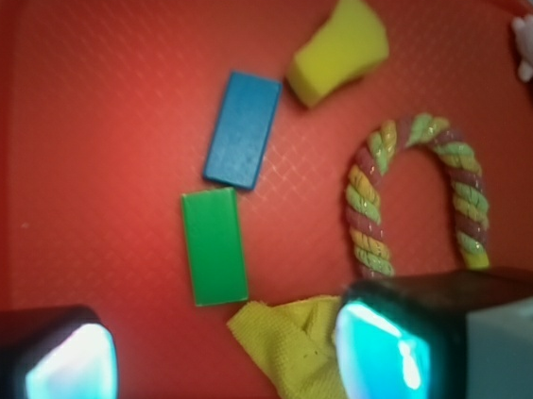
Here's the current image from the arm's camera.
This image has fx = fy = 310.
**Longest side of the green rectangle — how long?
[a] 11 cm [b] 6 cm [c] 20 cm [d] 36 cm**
b

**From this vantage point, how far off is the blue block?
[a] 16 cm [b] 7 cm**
a

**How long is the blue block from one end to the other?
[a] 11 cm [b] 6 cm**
b

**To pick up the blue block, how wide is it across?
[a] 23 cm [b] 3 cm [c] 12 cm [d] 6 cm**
b

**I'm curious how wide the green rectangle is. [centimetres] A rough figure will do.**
3 cm.

